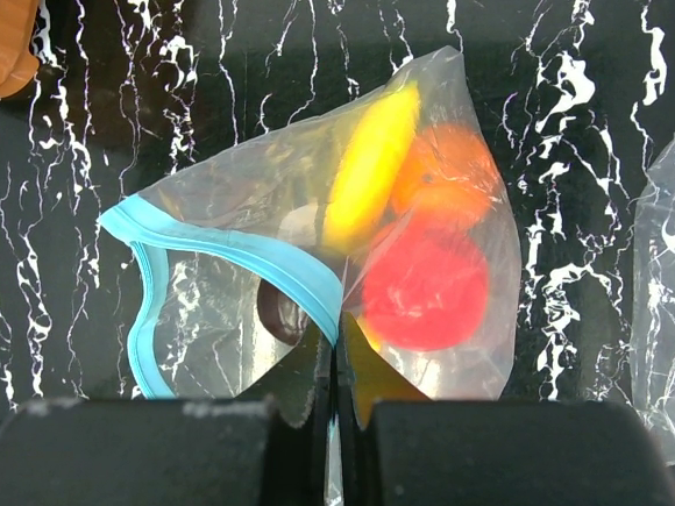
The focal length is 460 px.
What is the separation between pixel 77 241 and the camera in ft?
1.367

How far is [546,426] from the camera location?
0.033 meters

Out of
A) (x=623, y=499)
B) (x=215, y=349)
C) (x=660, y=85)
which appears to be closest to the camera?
(x=623, y=499)

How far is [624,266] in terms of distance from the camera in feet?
1.087

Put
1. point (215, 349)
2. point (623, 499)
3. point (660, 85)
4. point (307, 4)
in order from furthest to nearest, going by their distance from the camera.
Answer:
point (215, 349)
point (307, 4)
point (660, 85)
point (623, 499)

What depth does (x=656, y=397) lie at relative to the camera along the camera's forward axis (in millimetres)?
332

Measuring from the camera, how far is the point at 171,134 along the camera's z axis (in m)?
0.391

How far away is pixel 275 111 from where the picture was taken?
1.222ft

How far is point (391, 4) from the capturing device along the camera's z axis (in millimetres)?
349

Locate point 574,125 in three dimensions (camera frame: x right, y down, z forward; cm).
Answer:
(17.3, -9.3, 33.1)

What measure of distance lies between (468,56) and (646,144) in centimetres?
14.2

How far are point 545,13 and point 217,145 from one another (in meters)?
0.271

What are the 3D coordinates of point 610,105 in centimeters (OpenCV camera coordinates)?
(19.6, -10.6, 32.5)

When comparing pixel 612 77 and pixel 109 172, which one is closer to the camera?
pixel 612 77

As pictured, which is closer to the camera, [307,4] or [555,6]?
[555,6]

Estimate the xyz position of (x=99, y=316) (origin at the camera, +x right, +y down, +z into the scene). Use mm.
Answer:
(-220, 59, 418)

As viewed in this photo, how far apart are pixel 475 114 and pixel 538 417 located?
1.125 ft

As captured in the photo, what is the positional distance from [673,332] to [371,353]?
0.327 meters

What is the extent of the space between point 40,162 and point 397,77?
0.331 meters

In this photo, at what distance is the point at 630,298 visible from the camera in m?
0.332

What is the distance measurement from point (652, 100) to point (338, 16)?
238 millimetres

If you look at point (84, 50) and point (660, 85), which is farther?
point (84, 50)

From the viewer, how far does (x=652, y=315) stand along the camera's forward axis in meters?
0.329
